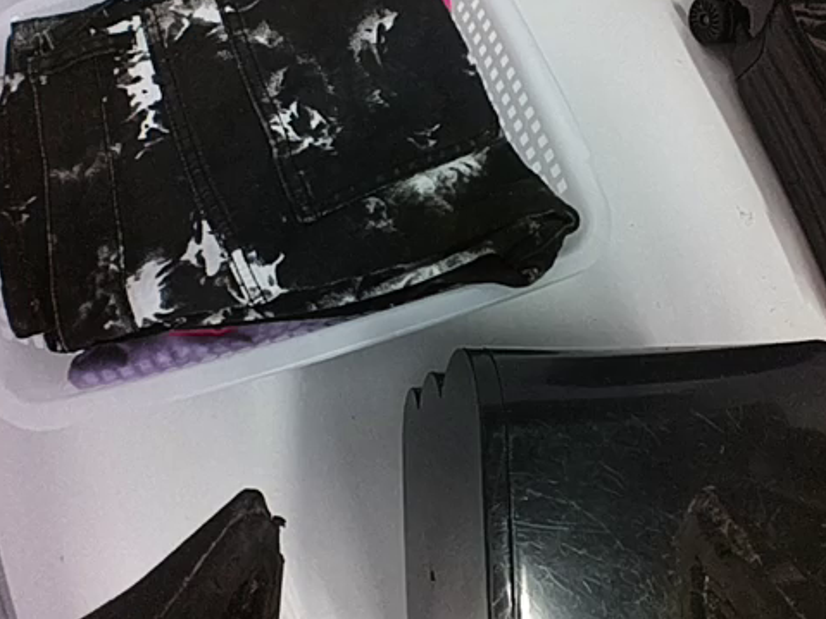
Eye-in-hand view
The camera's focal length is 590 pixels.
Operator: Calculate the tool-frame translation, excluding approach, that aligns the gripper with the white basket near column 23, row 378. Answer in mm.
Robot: Go 219 mm left and 71 mm down.
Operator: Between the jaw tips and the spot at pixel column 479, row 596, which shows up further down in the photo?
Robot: The spot at pixel column 479, row 596 is further down in the photo.
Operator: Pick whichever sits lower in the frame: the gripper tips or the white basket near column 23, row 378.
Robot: The gripper tips are lower in the frame.
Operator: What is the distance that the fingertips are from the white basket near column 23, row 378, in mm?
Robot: About 252 mm straight-line.
